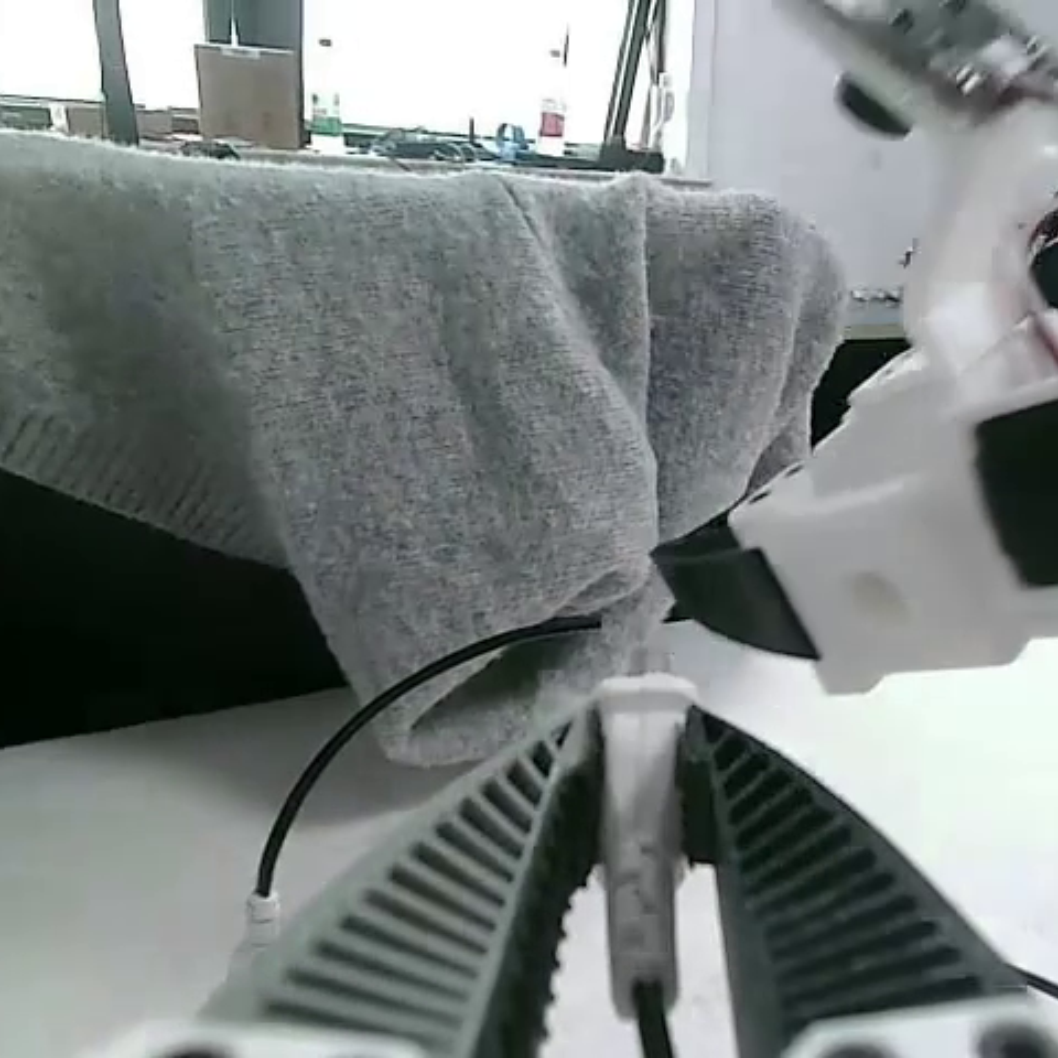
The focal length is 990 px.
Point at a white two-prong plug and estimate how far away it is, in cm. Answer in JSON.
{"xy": [638, 882], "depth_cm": 12.1}
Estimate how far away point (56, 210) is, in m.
0.353
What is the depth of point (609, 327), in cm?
40.1
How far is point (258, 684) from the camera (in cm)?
48.9
